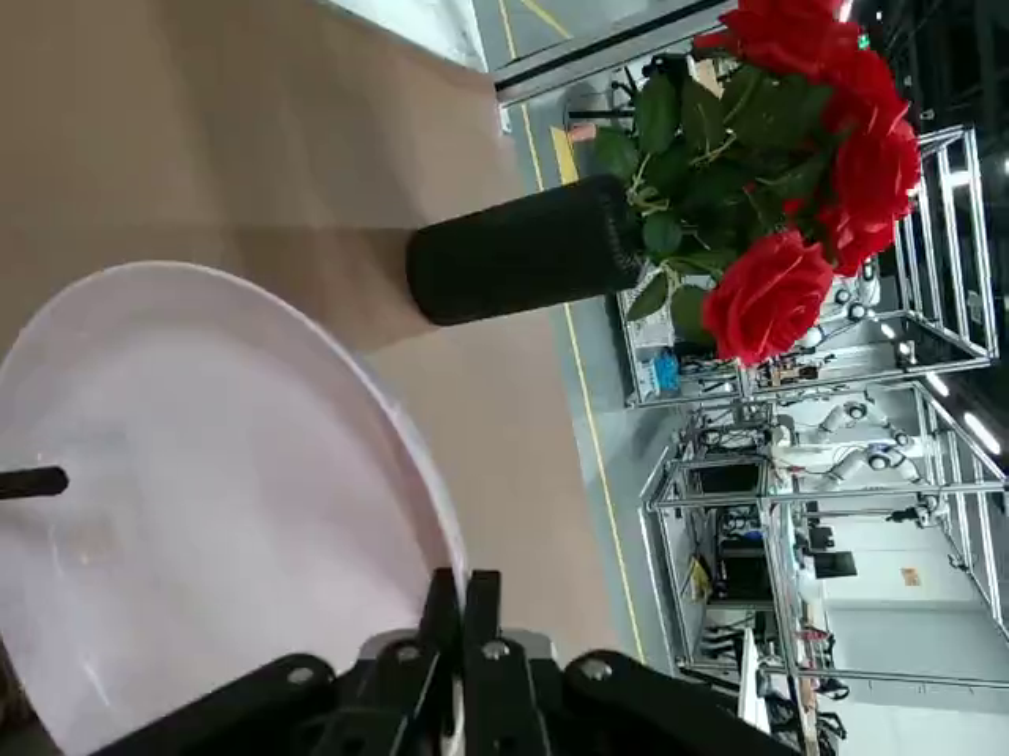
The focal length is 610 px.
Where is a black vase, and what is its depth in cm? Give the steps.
Pixel: (558, 244)
Opposite edges: (411, 292), (636, 224)
Size in pixels = sqrt((636 - 411)^2 + (292 - 224)^2) = 235 px
Real size: about 20.1 cm
Distance from the camera = focal length * real size / size in pixels = 610 * 20.1 / 235 = 52.2 cm
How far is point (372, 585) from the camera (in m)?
0.18
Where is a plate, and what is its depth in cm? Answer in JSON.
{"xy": [254, 512], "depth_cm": 18.4}
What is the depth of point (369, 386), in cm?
14.9
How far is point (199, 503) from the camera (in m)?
0.19
